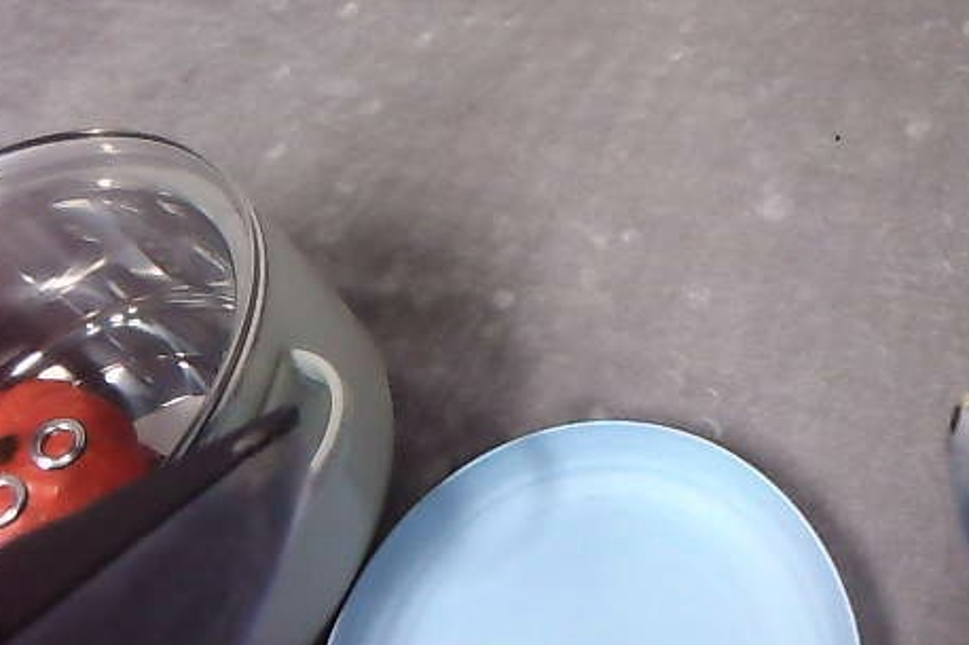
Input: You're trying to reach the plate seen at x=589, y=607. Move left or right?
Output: left
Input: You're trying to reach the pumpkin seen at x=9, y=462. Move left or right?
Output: left
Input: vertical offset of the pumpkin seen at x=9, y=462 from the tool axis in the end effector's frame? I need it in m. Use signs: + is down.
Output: 0.124
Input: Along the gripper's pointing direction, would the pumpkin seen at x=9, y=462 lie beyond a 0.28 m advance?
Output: no
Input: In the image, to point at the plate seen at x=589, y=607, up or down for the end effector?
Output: down
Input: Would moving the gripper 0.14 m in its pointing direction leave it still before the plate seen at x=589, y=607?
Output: yes
